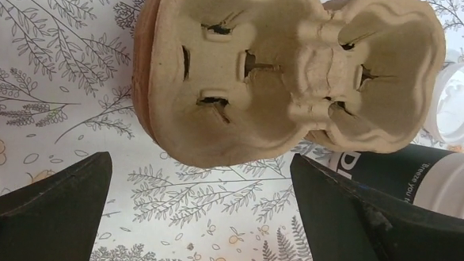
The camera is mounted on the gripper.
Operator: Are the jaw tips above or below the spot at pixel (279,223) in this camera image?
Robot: The jaw tips appear above the spot at pixel (279,223) in the camera image.
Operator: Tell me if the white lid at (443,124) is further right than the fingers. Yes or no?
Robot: yes
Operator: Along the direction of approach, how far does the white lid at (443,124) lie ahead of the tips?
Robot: Around 14.4 cm to go.
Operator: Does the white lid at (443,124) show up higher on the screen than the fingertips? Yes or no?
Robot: Yes.
